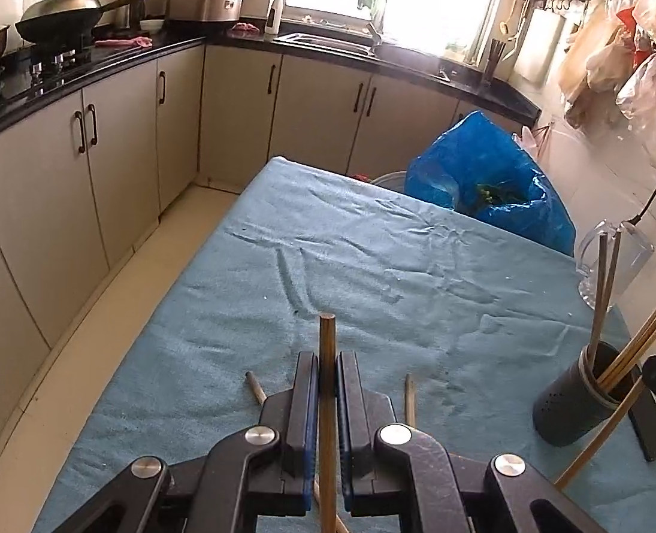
Where in the image do you see any cloth, and how far from the camera (in cm)?
Answer: <390, 248>, 50.9cm
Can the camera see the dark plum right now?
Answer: No
